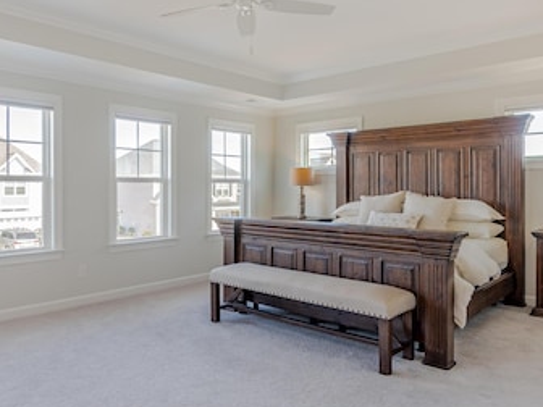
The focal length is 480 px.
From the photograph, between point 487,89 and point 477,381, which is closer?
point 477,381

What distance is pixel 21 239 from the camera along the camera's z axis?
457 cm

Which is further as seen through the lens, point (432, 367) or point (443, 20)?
point (443, 20)

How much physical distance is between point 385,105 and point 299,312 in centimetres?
316

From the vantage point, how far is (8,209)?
445 centimetres

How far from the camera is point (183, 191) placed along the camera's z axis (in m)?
6.08

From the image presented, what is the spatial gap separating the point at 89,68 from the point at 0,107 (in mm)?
924

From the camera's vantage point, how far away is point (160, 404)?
8.99 feet

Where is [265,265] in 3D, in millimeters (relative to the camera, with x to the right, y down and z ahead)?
(-74, 589, 4580)

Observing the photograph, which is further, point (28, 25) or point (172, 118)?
point (172, 118)

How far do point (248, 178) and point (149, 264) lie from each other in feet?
6.87

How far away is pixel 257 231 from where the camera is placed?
4682 mm

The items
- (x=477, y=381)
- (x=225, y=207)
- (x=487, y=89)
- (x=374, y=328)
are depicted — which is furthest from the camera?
(x=225, y=207)

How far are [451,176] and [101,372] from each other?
4192mm

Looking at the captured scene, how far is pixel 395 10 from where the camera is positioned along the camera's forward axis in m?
4.23

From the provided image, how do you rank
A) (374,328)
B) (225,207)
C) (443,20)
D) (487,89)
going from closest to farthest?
(374,328)
(443,20)
(487,89)
(225,207)

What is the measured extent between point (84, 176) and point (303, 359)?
3022mm

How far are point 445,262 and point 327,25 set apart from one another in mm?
2424

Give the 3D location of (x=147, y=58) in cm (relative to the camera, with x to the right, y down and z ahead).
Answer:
(-128, -148, 485)

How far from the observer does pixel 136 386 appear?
296 centimetres

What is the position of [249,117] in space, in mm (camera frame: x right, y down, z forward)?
(-346, -1251, 7016)

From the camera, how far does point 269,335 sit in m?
4.07

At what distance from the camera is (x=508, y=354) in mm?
3737
